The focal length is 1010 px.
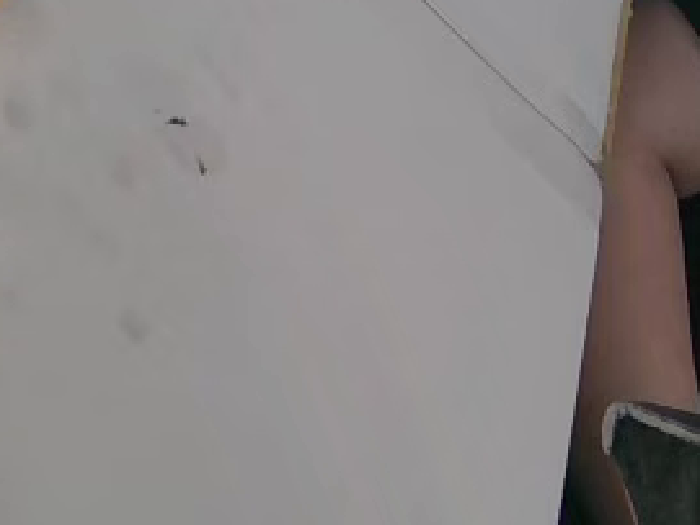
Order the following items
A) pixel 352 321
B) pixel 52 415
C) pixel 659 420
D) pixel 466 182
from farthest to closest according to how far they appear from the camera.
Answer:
pixel 466 182
pixel 352 321
pixel 52 415
pixel 659 420

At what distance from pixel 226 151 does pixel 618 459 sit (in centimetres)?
13.3

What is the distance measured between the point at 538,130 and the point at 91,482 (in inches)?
7.69

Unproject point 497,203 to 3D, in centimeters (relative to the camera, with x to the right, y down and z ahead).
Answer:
(3.8, -1.5, 28.5)

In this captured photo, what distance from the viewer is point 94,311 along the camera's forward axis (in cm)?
18.1

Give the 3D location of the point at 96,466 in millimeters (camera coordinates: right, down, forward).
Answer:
(-43, 35, 168)

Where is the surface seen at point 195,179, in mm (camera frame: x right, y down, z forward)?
(-33, -17, 212)

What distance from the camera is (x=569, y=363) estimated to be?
0.899ft

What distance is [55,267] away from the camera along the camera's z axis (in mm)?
180

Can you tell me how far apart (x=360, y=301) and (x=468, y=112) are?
0.088 metres

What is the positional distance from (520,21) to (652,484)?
0.257m

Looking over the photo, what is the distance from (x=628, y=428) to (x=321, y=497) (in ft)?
0.334

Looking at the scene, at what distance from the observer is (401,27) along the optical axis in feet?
0.956

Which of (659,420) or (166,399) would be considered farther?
(166,399)

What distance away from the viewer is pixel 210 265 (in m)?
0.204

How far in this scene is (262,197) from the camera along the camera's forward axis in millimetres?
222

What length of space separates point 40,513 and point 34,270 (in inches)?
1.75

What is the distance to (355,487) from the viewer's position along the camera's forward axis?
8.05 inches

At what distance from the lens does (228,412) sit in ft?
0.628

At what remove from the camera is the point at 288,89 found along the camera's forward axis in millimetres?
245

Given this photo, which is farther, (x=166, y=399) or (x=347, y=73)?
(x=347, y=73)

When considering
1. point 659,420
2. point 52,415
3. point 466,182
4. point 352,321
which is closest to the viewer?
point 659,420
